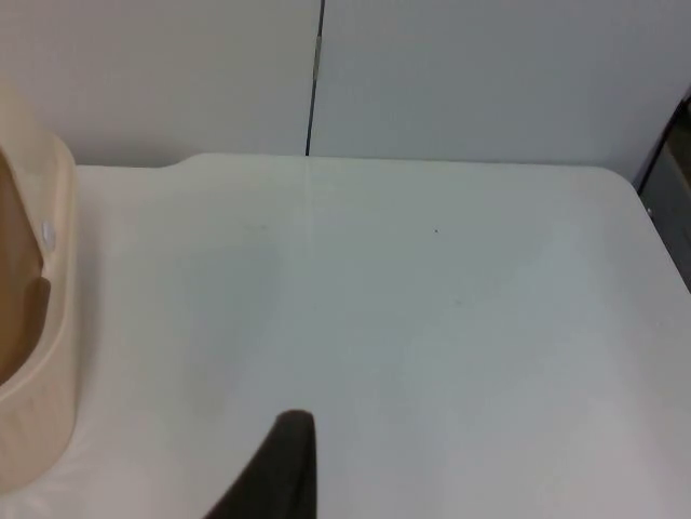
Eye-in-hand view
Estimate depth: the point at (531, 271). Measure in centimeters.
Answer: About 66.3 cm.
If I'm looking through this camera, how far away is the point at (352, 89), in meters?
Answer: About 0.674 m.
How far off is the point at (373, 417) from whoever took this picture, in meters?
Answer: About 0.530 m.
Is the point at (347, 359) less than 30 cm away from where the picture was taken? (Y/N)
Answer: N.
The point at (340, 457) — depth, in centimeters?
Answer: About 50.4 cm.
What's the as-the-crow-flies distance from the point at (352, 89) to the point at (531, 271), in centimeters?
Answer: About 26.0 cm.
